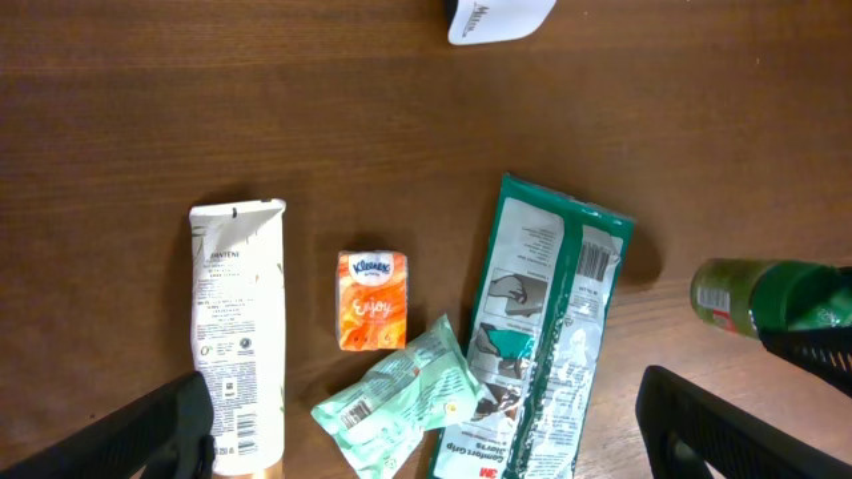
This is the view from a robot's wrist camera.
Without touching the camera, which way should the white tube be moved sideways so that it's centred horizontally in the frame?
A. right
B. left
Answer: A
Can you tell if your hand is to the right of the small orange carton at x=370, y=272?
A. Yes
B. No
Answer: A
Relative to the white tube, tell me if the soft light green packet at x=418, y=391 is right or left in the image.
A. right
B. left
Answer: A
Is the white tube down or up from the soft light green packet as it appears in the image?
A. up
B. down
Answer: A
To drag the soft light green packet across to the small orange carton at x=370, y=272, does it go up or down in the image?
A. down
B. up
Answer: B
